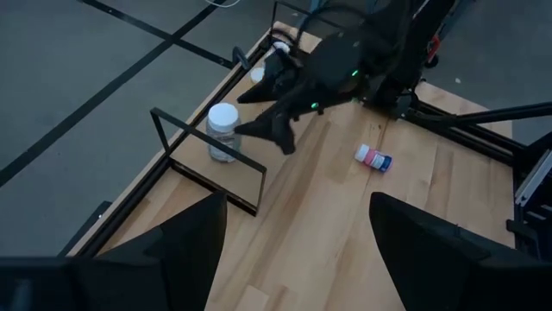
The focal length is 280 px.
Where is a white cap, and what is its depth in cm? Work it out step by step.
Position in the image: (222, 111)
Endpoints: (208, 117), (238, 117)
Span in the image = 238 - 208 = 30 px
Physical span ≈ 4.9 cm
Depth = focal length · physical span / span in the image = 280 · 4.9 / 30 = 45.7 cm
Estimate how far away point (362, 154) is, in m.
0.631
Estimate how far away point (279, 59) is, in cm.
40.8
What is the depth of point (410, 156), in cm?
67.9
